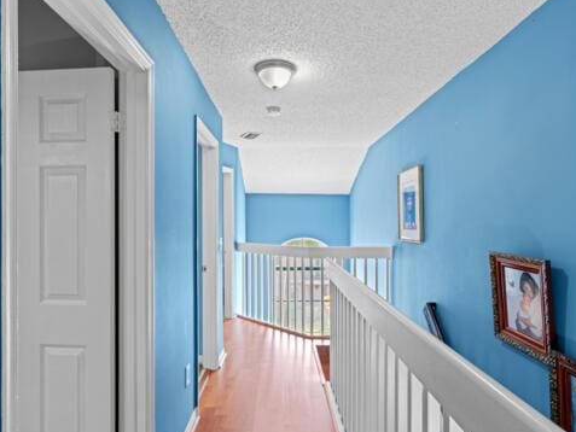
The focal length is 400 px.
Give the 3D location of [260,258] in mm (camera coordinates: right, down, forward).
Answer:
(-340, 518, 4843)

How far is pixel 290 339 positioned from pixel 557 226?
3015 millimetres

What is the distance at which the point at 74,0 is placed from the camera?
3.44ft

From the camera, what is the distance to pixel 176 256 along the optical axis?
212cm

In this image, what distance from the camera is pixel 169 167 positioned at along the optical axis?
1.97 m

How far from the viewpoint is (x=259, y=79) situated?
2683 millimetres

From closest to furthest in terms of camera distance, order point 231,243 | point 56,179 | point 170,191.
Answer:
point 56,179 → point 170,191 → point 231,243

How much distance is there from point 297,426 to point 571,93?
7.34 ft

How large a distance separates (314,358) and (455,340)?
139 centimetres

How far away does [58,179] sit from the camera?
5.25 ft

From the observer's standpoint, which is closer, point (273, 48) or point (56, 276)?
point (56, 276)

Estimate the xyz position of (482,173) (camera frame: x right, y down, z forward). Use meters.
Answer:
(1.12, -0.25, 2.32)

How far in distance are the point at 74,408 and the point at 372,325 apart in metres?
1.23

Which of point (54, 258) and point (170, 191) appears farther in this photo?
point (170, 191)

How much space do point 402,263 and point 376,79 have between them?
188 centimetres

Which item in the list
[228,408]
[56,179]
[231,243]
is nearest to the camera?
[56,179]

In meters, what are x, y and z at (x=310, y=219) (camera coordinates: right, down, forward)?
(0.40, 0.05, 6.99)

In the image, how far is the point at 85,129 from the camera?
161 centimetres

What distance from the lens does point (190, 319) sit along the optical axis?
2.46 m

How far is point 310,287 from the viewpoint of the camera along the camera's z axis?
4.39 metres

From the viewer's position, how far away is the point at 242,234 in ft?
19.3

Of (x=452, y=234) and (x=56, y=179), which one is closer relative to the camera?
(x=56, y=179)

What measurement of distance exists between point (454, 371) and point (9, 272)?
35.1 inches
